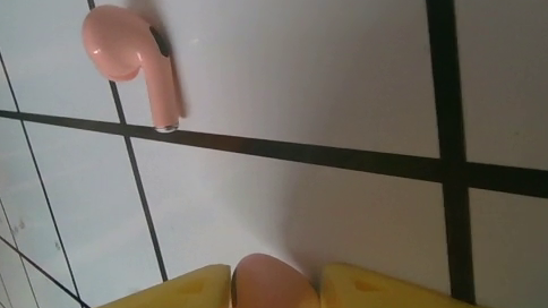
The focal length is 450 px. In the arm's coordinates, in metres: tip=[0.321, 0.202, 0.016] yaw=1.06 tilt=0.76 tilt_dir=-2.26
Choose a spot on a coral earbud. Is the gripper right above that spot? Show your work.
Coral earbud: at (275, 302)
Going straight down, the gripper lands at: (281, 286)
Offset right in the picture ~ 0.003 m
Offset up in the picture ~ 0.001 m
Picture right, in the arm's axes = (cos(yaw), sin(yaw)) = (cos(1.06), sin(1.06)) = (0.489, 0.872)
Picture up, in the arm's axes = (-sin(yaw), cos(yaw)) = (-0.872, 0.489)
Move = offset right * picture right + offset up * picture up = 0.003 * (0.489, 0.872) + 0.001 * (-0.872, 0.489) = (0.001, 0.003) m
Target = tip + move = (0.321, 0.202) + (0.001, 0.003) = (0.322, 0.205) m
Length of the move = sqrt(0.001**2 + 0.003**2) = 0.003 m
Lined up (within 0.02 m)? 0.003 < 0.02, so yes
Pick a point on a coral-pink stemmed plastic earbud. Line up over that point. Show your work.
Coral-pink stemmed plastic earbud: at (121, 43)
Going straight down, the gripper lands at: (281, 286)
Offset right in the picture ~ -0.043 m
Offset up in the picture ~ 0.047 m
Picture right, in the arm's axes = (cos(yaw), sin(yaw)) = (cos(1.06), sin(1.06)) = (0.489, 0.872)
Picture up, in the arm's axes = (-sin(yaw), cos(yaw)) = (-0.872, 0.489)
Move = offset right * picture right + offset up * picture up = -0.043 * (0.489, 0.872) + 0.047 * (-0.872, 0.489) = (-0.062, -0.015) m
Target = tip + move = (0.321, 0.202) + (-0.062, -0.015) = (0.259, 0.187) m
Length of the move = sqrt((-0.062)**2 + (-0.015)**2) = 0.064 m
Lined up to begin with (within 0.02 m)? 0.064 >= 0.02, so no
